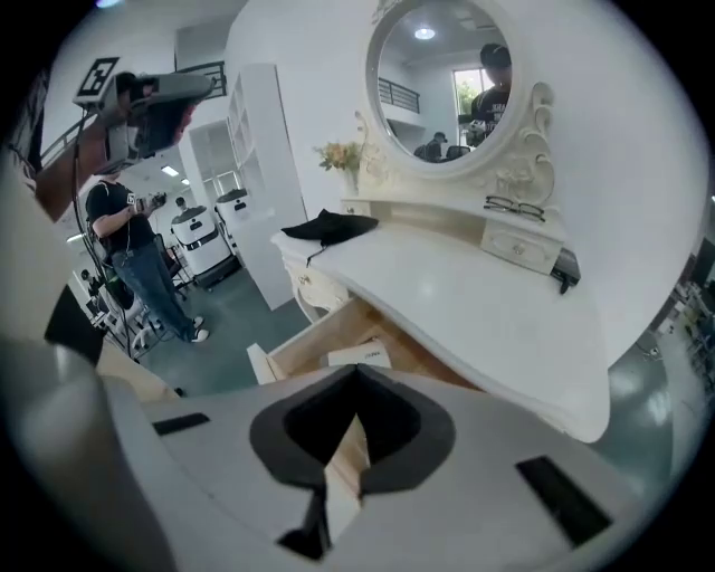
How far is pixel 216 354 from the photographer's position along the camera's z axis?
1.074 m

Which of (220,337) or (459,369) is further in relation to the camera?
(220,337)

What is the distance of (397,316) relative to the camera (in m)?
0.244

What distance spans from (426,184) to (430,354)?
19.02 inches

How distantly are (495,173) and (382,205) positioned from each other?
37.2cm

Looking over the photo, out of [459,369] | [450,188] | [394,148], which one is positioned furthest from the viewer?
[394,148]

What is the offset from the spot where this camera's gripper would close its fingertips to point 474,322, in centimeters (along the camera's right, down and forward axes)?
(17.1, 0.2, 10.2)

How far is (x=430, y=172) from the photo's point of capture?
43.4 centimetres

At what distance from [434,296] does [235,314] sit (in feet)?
5.878

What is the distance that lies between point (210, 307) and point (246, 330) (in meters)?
0.797

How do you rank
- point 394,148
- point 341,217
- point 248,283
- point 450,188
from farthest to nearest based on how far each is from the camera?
point 248,283, point 341,217, point 394,148, point 450,188

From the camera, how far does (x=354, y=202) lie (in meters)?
0.595

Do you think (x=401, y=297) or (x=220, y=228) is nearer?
(x=401, y=297)

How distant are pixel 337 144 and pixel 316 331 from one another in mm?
724

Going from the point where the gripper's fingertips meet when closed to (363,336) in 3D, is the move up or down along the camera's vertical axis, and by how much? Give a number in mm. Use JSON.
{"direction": "down", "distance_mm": 67}

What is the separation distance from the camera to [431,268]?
12.54 inches

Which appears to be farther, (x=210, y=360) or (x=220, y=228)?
(x=220, y=228)

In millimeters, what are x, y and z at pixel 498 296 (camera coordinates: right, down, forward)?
(235, 22, 233)

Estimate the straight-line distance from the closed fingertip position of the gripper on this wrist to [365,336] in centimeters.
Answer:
27.0

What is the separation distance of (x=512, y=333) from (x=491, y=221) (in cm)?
24.6

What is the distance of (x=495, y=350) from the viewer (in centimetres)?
16.9

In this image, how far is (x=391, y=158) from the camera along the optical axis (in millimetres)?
503

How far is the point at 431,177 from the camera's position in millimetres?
437

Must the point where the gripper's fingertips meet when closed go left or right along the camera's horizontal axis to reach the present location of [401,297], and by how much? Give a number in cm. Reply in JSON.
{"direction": "right", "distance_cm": 7.7}

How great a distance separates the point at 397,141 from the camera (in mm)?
464

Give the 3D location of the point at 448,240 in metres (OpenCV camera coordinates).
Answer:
(0.239, -0.113, 0.407)

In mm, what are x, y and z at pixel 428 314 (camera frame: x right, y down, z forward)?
(102, 45, 232)
